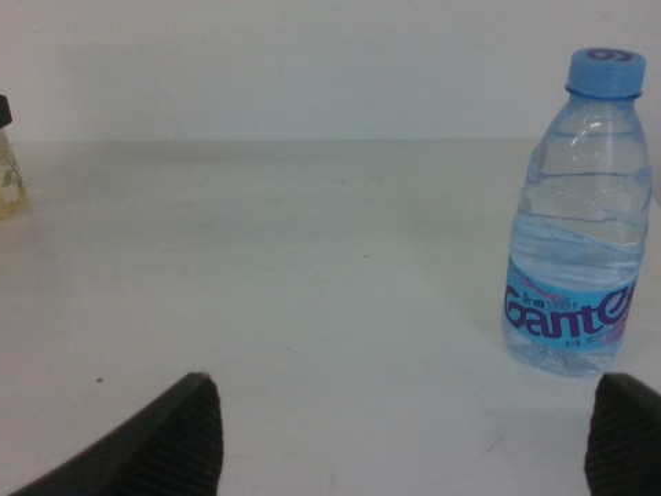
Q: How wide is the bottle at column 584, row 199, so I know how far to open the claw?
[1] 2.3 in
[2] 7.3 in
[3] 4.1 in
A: 1
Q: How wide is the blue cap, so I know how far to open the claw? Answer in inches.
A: 1.1 in.
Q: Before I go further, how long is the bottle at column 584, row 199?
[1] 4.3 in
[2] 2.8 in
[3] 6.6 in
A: 3
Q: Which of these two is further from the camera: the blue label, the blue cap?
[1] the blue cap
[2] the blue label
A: 2
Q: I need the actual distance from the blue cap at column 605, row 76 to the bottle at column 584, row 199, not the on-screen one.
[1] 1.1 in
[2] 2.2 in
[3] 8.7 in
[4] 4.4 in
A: 2
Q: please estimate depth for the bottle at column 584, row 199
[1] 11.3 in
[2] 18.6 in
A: 1
